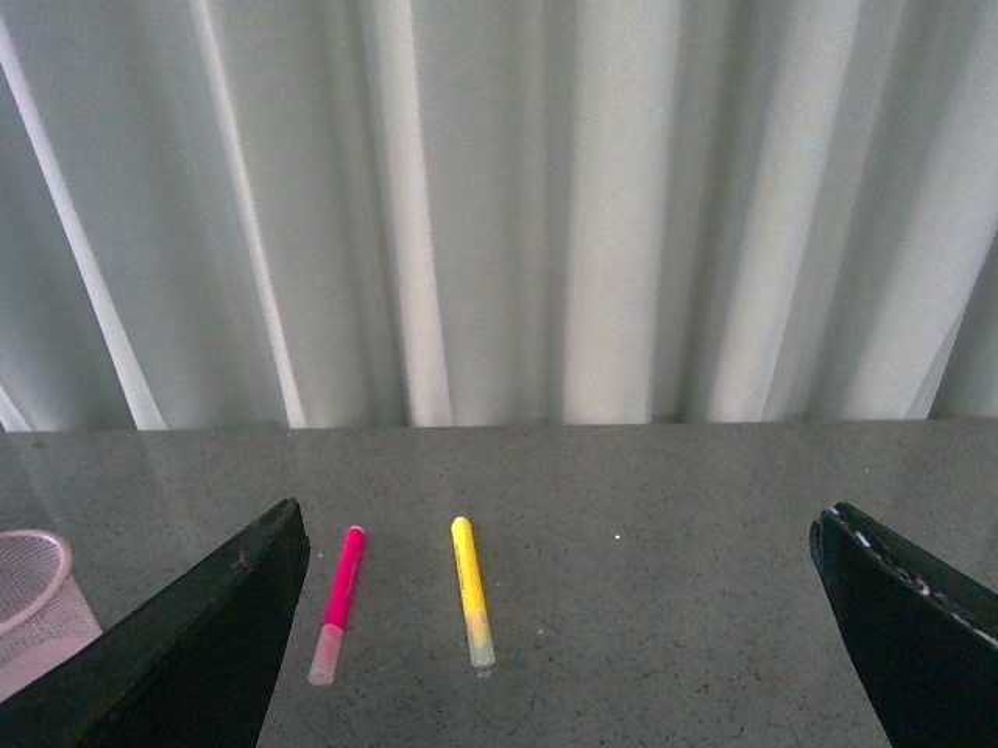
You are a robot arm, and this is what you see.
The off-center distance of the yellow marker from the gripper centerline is 0.028 m left.
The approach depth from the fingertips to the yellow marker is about 0.229 m.
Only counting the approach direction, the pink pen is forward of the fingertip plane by 0.233 m.
